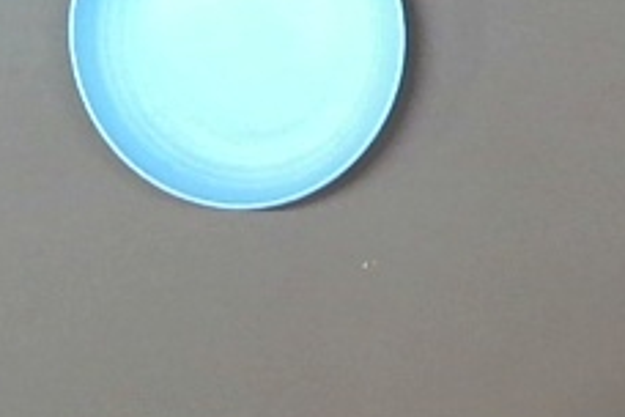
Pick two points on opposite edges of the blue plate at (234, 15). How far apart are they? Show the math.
True size ≈ 19.7 cm
Opposite edges: (69, 34), (404, 34)
Size in pixels = 404 - 69 = 335 px
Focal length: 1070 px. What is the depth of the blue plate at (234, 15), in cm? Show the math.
Distance = focal length × true size / size in pixels = 1070 × 19.7 / 335 = 62.9 cm
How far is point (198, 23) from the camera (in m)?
0.630
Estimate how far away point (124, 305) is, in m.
0.666
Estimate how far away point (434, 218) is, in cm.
64.2
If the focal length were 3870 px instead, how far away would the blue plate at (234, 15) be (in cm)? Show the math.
Distance = focal length × true size / size in pixels = 3870 × 19.7 / 335 = 227.6 cm
